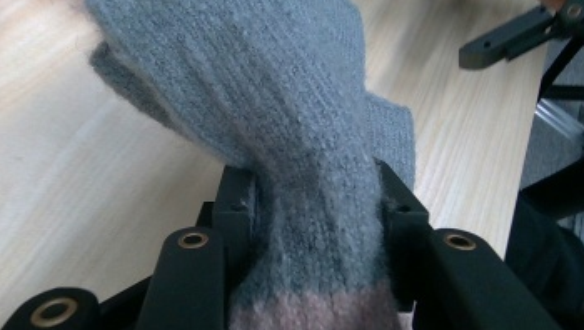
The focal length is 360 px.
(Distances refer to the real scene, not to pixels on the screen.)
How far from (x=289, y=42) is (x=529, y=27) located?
6.04 inches

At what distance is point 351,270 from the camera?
7.4 cm

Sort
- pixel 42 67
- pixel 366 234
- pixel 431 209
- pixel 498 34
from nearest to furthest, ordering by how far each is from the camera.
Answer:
1. pixel 366 234
2. pixel 42 67
3. pixel 498 34
4. pixel 431 209

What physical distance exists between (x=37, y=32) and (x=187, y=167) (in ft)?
0.316

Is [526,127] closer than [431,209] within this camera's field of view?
No

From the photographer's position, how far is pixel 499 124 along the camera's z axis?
0.256m

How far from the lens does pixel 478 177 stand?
23.3cm

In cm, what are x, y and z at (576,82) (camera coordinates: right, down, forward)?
(117.5, -34.3, 155.0)

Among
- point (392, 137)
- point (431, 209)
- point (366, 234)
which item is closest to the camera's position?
point (366, 234)

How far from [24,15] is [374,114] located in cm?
17.1

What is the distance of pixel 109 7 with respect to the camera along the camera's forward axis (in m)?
0.078

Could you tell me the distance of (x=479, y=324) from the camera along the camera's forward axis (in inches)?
2.08

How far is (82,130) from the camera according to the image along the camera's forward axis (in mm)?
158

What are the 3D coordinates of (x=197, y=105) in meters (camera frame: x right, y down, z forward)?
(-0.022, -0.014, 0.082)

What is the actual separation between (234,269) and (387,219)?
35 millimetres

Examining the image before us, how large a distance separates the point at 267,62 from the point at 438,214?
16.9cm

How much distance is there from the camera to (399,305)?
0.079 metres

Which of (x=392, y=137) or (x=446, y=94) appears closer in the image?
(x=392, y=137)

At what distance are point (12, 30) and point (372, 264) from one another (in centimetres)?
18.9

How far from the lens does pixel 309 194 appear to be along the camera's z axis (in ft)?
0.260

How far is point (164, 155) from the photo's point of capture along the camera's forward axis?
0.551 ft

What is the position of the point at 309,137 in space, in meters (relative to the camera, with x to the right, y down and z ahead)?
(0.004, -0.006, 0.078)

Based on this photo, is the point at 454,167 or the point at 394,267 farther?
the point at 454,167
